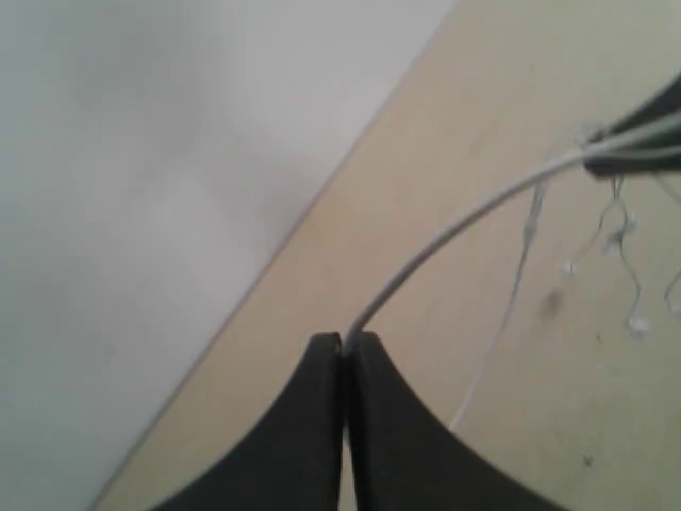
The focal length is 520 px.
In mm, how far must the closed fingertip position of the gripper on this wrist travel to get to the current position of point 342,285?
451

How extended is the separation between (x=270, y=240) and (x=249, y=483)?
541mm

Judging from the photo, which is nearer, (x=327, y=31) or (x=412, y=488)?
(x=412, y=488)

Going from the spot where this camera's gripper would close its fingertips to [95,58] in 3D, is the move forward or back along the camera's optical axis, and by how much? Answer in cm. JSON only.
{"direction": "forward", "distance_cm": 22.8}

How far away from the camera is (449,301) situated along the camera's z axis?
52.4 centimetres

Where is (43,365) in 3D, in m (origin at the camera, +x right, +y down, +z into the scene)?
(-0.238, 0.108, 0.427)

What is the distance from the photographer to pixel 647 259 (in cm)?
47.8

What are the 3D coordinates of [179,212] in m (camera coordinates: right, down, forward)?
(-0.142, -0.017, 0.468)

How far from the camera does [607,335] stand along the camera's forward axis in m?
0.46

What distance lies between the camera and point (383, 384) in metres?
0.09

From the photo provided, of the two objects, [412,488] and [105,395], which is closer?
[412,488]

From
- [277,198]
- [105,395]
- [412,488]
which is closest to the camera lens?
[412,488]

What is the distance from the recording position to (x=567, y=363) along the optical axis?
0.46 meters

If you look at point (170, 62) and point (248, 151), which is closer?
point (170, 62)

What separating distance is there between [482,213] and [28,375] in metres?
0.43

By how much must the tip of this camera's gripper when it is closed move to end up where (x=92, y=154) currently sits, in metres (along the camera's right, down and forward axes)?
(-0.177, -0.087, 0.257)

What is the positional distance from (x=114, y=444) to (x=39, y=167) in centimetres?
32.9

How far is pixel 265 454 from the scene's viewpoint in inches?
2.75

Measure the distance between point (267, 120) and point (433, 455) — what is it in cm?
46.3

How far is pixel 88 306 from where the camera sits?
1.431ft

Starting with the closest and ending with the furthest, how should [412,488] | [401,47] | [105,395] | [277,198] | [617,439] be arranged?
1. [412,488]
2. [617,439]
3. [105,395]
4. [277,198]
5. [401,47]

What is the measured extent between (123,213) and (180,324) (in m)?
0.16

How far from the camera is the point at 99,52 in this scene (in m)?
0.35

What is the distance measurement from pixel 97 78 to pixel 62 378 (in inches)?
10.09

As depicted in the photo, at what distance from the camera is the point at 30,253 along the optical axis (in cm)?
37.4

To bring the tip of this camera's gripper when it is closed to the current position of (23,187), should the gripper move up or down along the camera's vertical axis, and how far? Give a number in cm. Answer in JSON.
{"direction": "up", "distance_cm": 6.1}

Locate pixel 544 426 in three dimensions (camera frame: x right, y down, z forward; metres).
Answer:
(0.174, 0.164, 0.446)
